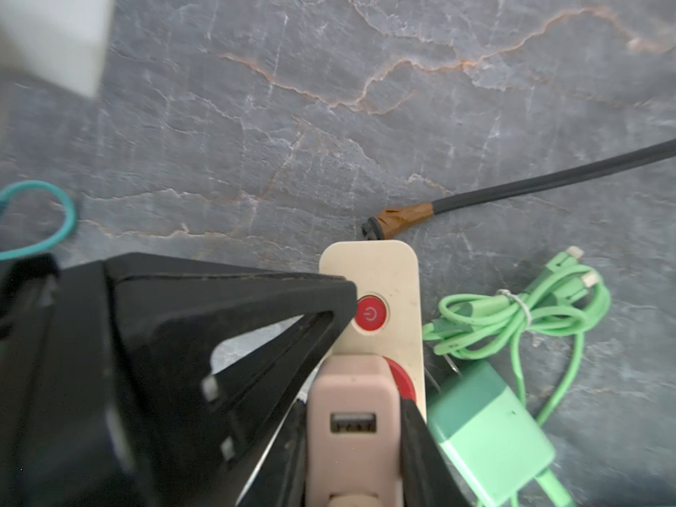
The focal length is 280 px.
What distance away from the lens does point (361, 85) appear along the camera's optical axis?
0.159 m

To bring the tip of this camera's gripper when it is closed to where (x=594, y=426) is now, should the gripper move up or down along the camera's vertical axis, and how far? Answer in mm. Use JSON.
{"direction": "down", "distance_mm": 41}

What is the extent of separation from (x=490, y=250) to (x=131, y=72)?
22.2cm

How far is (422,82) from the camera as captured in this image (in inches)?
6.22

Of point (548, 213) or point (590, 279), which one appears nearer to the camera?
point (590, 279)

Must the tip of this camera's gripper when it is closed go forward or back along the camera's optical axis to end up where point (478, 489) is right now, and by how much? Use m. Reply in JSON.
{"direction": "forward", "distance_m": 0.027}

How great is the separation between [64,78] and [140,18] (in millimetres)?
53

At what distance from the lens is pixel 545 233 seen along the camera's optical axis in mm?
155

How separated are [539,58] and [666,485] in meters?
0.236

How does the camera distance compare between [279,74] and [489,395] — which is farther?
[279,74]

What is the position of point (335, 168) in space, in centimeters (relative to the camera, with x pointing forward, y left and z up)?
(16.0, 0.1, 4.5)

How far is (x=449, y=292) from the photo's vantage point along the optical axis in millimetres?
157

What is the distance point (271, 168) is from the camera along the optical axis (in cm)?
16.1

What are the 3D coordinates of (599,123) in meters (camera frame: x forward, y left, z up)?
(0.154, -0.149, 0.069)

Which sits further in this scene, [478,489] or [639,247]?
[639,247]

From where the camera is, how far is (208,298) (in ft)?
0.233

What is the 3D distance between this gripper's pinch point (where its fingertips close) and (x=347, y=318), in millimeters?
33

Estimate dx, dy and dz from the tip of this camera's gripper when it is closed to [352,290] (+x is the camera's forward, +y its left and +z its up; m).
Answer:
(0.021, -0.001, 0.036)

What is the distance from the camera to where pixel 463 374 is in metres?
0.144

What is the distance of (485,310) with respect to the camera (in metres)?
0.134

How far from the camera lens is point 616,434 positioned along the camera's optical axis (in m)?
0.153

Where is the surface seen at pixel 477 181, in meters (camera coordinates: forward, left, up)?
(0.157, -0.079, 0.038)

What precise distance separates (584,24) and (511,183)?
3.77 inches

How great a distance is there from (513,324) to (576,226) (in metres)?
0.072

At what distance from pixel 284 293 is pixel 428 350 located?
4.07 inches
